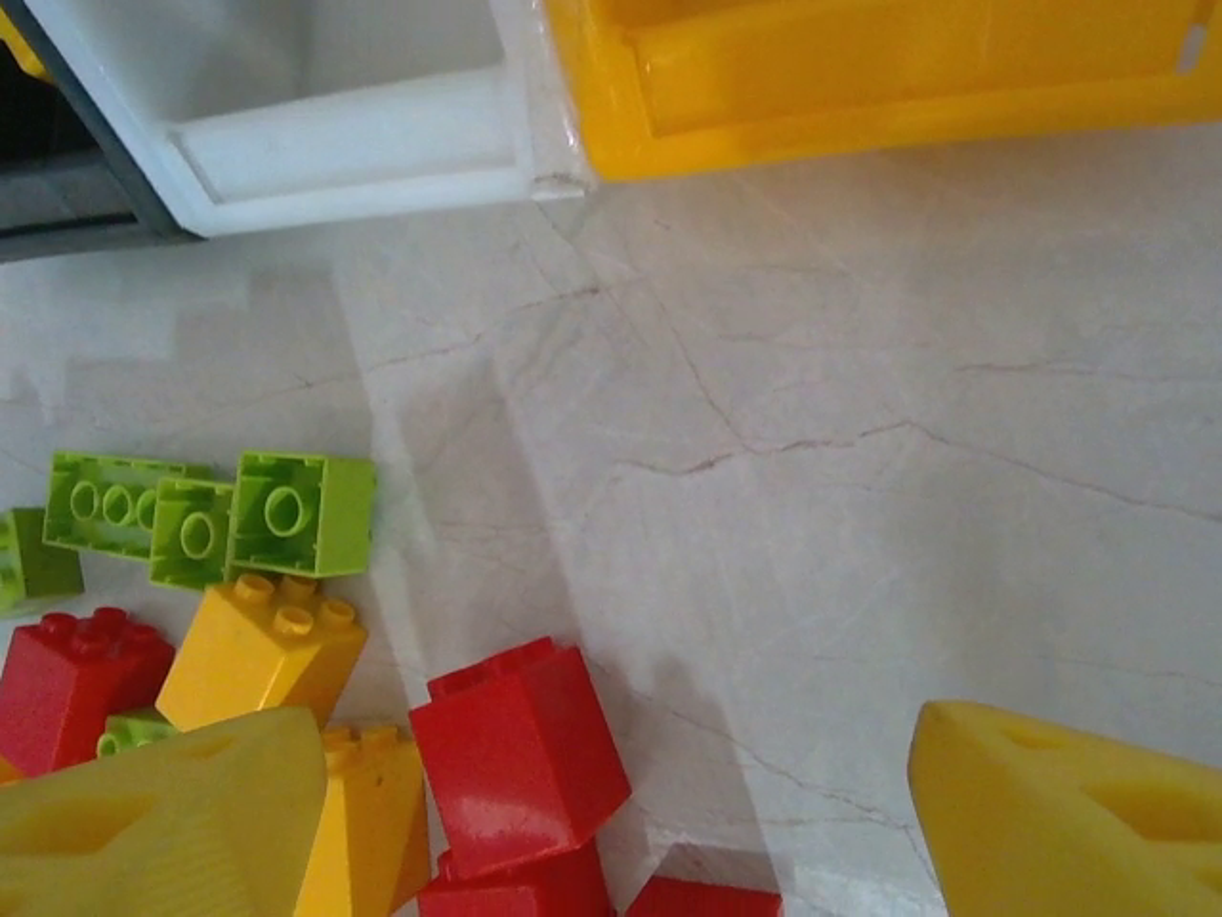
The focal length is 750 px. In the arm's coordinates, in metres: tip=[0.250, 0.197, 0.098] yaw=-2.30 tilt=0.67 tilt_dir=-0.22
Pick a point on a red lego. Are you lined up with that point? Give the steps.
Red lego: pixel (520, 751)
Going straight down, the gripper lands at: (748, 650)
Gap right in the picture ≈ -0.043 m
Gap up in the picture ≈ -0.018 m
Picture right, in the arm's axes = (cos(yaw), sin(yaw)) = (cos(-2.30), sin(-2.30)) = (-0.666, -0.746)
Picture up, in the arm's axes = (-sin(yaw), cos(yaw)) = (0.746, -0.666)
Move = gap right × picture right + gap up × picture up = -0.043 × (-0.666, -0.746) + (-0.018) × (0.746, -0.666) = (0.015, 0.044) m
Target = tip + move = (0.250, 0.197) + (0.015, 0.044) = (0.265, 0.241) m
Length of the move = √(0.015² + 0.044²) = 0.046 m
Lined up (within 0.02 m)? 0.046 ≥ 0.02, so no
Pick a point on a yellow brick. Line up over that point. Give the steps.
Yellow brick: pixel (375, 812)
Going straight down, the gripper lands at: (748, 650)
Gap right in the picture ≈ -0.090 m
Gap up in the picture ≈ -0.040 m
Picture right, in the arm's axes = (cos(yaw), sin(yaw)) = (cos(-2.30), sin(-2.30)) = (-0.666, -0.746)
Picture up, in the arm's axes = (-sin(yaw), cos(yaw)) = (0.746, -0.666)
Move = gap right × picture right + gap up × picture up = -0.090 × (-0.666, -0.746) + (-0.040) × (0.746, -0.666) = (0.030, 0.094) m
Target = tip + move = (0.250, 0.197) + (0.030, 0.094) = (0.280, 0.291) m
Length of the move = √(0.030² + 0.094²) = 0.099 m
Already lined up (within 0.02 m)? 0.099 ≥ 0.02, so no
